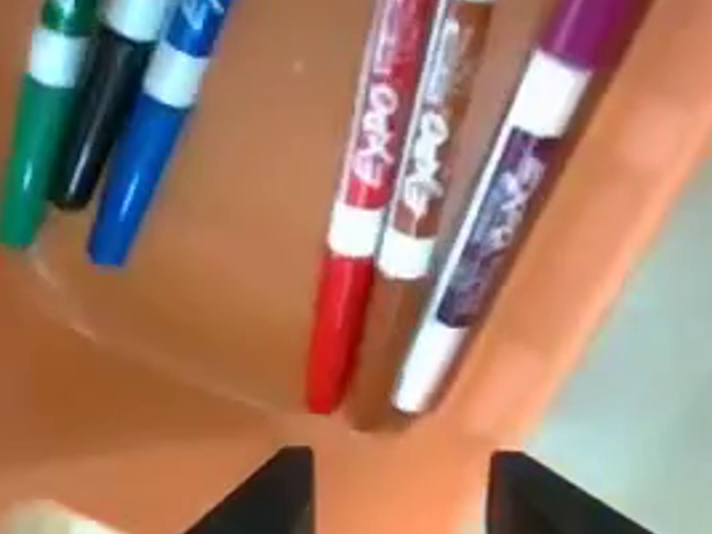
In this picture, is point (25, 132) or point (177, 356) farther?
point (177, 356)

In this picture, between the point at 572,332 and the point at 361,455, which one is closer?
the point at 572,332

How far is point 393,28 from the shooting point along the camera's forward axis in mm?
162

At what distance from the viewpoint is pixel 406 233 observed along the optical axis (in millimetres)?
182

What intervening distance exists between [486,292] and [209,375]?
0.08m

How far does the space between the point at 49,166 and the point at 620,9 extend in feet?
0.39

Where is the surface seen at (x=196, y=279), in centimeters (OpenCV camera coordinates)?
(-3.8, 0.3, 20.4)

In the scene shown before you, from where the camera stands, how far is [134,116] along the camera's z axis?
7.00 inches

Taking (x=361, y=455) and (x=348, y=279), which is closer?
(x=348, y=279)

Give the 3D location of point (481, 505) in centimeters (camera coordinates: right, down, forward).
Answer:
(2.5, 4.7, 16.7)

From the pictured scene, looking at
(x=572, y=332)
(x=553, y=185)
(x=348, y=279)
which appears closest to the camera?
(x=572, y=332)

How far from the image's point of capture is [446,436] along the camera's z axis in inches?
7.59

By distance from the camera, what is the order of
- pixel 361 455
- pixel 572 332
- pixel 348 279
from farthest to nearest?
pixel 361 455, pixel 348 279, pixel 572 332

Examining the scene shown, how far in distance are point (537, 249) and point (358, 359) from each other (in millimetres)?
55

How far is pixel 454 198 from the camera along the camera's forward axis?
0.580ft

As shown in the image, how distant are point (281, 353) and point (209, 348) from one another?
0.75 inches

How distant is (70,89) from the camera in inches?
6.97

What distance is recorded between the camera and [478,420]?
0.18 meters

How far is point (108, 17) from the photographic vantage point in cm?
16.8

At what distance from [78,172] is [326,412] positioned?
0.08 metres

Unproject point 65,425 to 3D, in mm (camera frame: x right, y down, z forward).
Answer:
(-69, 38, 200)

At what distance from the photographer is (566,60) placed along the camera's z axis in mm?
152
